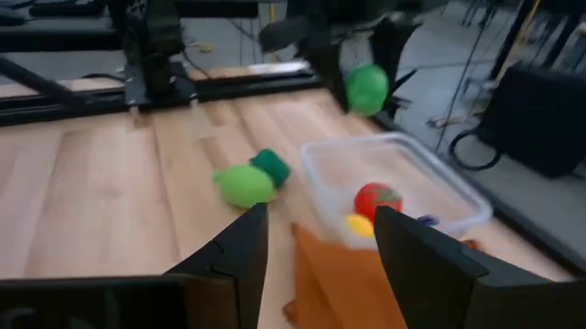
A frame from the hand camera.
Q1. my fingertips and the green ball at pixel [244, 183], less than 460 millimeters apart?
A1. Yes.

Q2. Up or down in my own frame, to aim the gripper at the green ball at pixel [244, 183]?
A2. Down.

